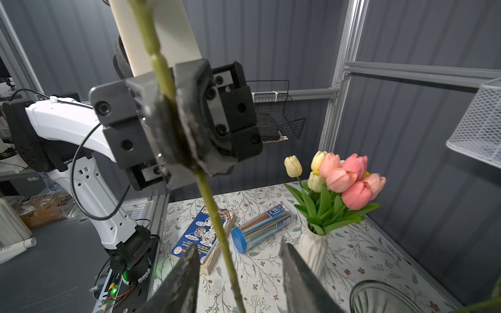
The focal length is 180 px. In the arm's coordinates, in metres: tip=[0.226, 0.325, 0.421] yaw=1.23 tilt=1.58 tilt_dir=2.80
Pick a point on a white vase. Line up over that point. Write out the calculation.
White vase: at (315, 249)
Going straight down, the gripper lands: below the image
Offset right in the image ≈ 0.159 m
Offset up in the image ≈ 0.195 m
Image right, in the arm's axes = (cos(yaw), sin(yaw)) = (cos(1.23), sin(1.23)) = (0.334, 0.942)
Image up, in the arm's axes = (-sin(yaw), cos(yaw)) = (-0.942, 0.334)
Move = offset right × image right + offset up × image up = 0.159 × (0.334, 0.942) + 0.195 × (-0.942, 0.334) = (-0.131, 0.215) m
Goal = tip + move = (0.226, 0.325) + (-0.131, 0.215) = (0.095, 0.540) m
Distance to move = √((-0.131)² + 0.215²) = 0.252 m
Already lined up (within 0.02 m)? 0.252 ≥ 0.02, so no
